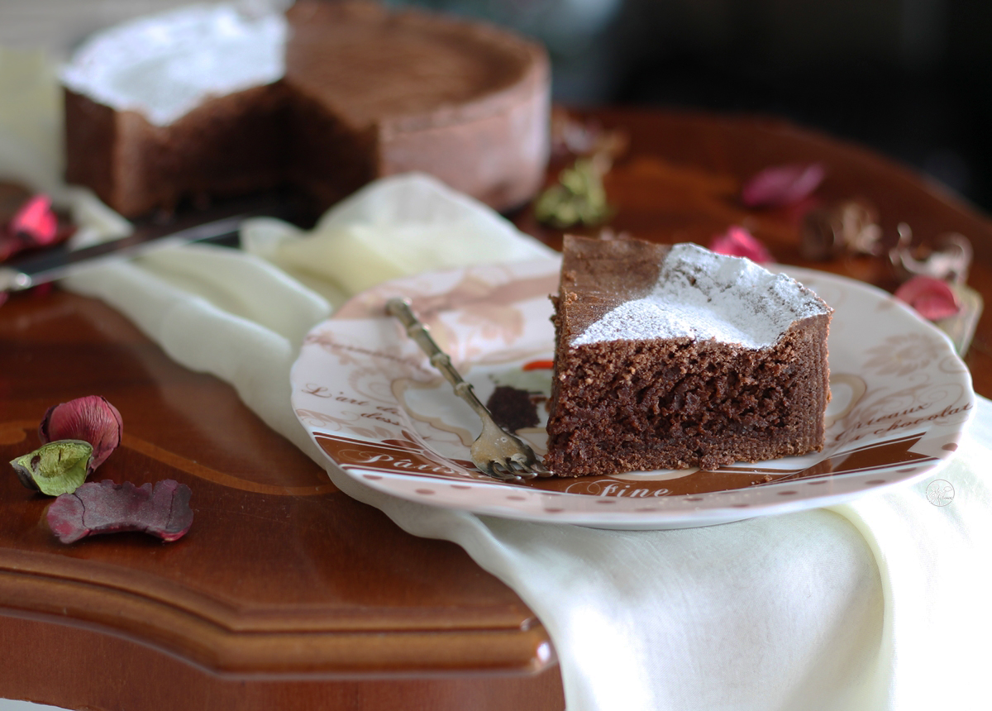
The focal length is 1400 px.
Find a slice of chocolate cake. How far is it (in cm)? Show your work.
Location: (681, 360)
Opposite edges: (556, 354), (827, 368)
Span in the image = √((827 - 556)² + (368 - 354)²) = 271 px
Real span ≈ 8.2 cm
Depth = focal length · real span / span in the image = 1400 · 8.2 / 271 = 42.4 cm
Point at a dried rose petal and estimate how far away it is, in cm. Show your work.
Location: (122, 510)
Opposite edges: (45, 515), (192, 508)
Span in the image = √((192 - 45)² + (515 - 508)²) = 147 px
Real span ≈ 4.3 cm
Depth = focal length · real span / span in the image = 1400 · 4.3 / 147 = 41.0 cm
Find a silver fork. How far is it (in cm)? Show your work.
Location: (493, 437)
Opposite edges: (392, 298), (525, 479)
Span in the image = √((525 - 392)² + (479 - 298)²) = 225 px
Real span ≈ 6.8 cm
Depth = focal length · real span / span in the image = 1400 · 6.8 / 225 = 42.3 cm
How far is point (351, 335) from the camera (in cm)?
47.5
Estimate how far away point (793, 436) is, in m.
0.430
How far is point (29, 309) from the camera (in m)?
0.565
